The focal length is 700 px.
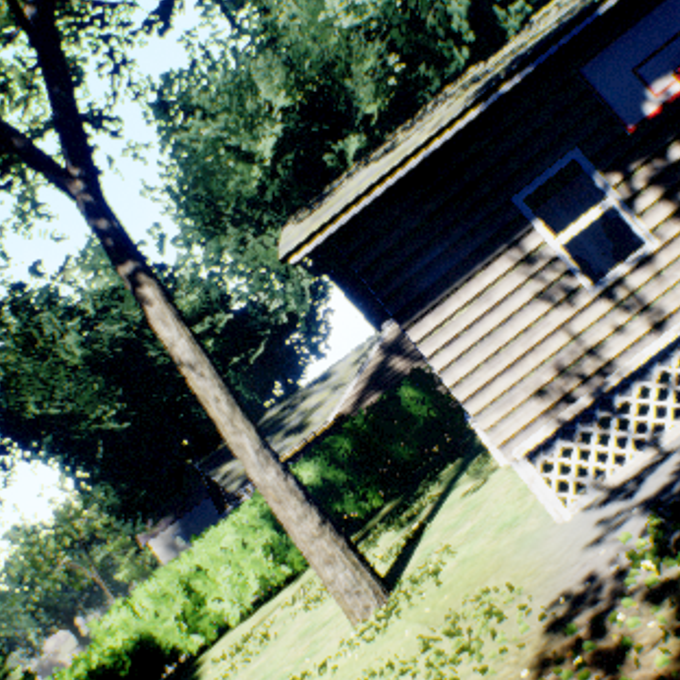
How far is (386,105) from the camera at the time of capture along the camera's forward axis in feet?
93.4

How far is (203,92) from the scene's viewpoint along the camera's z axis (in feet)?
121

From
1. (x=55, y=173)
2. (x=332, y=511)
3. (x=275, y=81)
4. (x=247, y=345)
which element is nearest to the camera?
(x=55, y=173)

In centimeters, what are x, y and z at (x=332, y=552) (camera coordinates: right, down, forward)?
(-11, 348, 1137)

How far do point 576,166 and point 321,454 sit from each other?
39.0 ft

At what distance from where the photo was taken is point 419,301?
889cm

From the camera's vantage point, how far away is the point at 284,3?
129 ft

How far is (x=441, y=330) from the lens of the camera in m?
8.83

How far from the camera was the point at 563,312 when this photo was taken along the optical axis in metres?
8.63

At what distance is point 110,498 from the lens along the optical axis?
2349 inches

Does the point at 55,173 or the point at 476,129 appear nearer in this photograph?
the point at 476,129

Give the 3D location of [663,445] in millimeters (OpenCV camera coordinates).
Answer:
(3989, 1300, 8454)

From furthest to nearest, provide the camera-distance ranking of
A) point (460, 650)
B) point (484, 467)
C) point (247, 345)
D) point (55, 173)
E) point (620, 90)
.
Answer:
point (247, 345) → point (484, 467) → point (55, 173) → point (620, 90) → point (460, 650)

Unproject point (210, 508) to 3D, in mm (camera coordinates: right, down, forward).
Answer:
(-12842, 16838, 69555)

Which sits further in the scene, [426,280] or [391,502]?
[391,502]

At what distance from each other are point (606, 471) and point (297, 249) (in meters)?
4.68

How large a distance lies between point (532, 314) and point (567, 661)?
14.4ft

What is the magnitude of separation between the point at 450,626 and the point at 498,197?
524 centimetres

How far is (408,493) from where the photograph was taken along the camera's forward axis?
21894 mm

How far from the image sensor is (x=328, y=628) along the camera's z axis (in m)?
12.6

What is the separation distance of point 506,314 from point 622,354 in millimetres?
1483

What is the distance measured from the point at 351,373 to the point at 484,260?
22425 mm

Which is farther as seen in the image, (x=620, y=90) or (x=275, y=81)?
(x=275, y=81)
